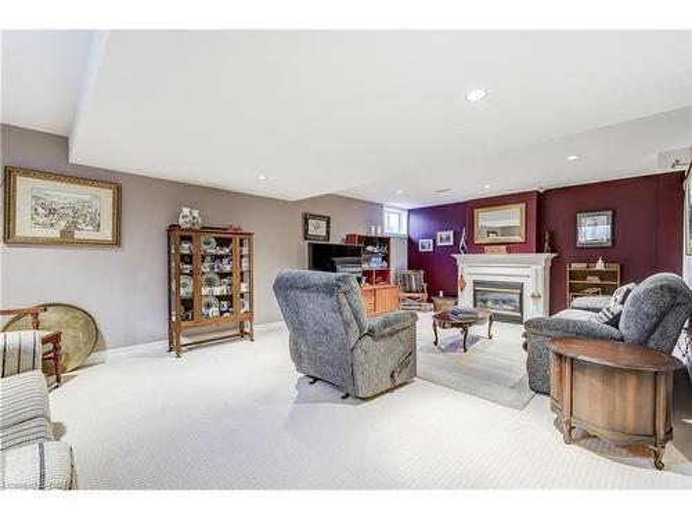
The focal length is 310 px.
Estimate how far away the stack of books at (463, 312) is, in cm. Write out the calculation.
Edge pixels: (449, 312), (477, 313)
Actual size ≈ 36.0 cm
Size in pixels = √((477 − 449)² + (313 − 312)²) = 28 px
Distance = focal length × actual size / size in pixels = 310 × 36.0 / 28 = 398.6 cm
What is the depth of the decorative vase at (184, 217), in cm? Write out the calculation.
Edge pixels: (185, 207), (185, 228)
Actual size ≈ 26.2 cm
Size in pixels = 228 − 207 = 21 px
Distance = focal length × actual size / size in pixels = 310 × 26.2 / 21 = 386.8 cm
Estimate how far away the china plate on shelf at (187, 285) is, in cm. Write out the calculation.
Edge pixels: (186, 275), (187, 297)
Actual size ≈ 27.1 cm
Size in pixels = √((187 − 186)² + (297 − 275)²) = 22 px
Distance = focal length × actual size / size in pixels = 310 × 27.1 / 22 = 381.9 cm
